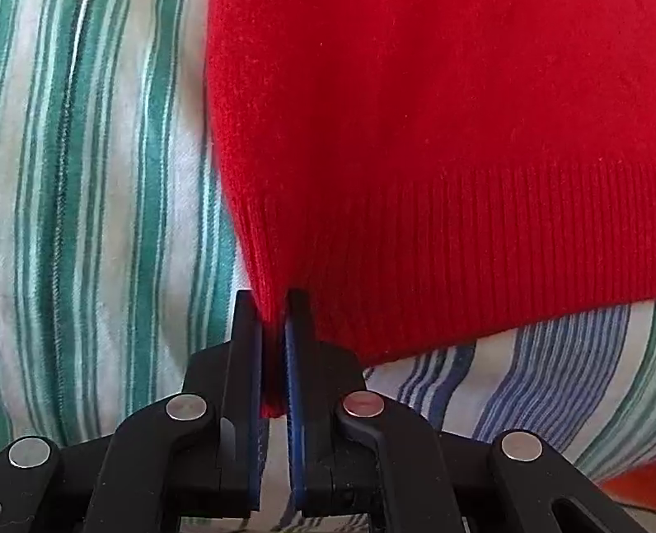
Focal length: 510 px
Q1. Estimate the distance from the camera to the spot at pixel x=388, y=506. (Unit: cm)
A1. 6.0 centimeters

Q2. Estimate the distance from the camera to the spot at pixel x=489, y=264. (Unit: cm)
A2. 14.1 centimeters

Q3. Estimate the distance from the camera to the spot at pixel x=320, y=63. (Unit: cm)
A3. 12.7 centimeters

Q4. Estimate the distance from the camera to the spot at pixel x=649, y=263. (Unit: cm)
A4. 15.9 centimeters

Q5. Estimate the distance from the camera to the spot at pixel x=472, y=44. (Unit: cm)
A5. 14.5 centimeters

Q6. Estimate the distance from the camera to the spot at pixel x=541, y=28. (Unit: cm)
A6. 15.6 centimeters

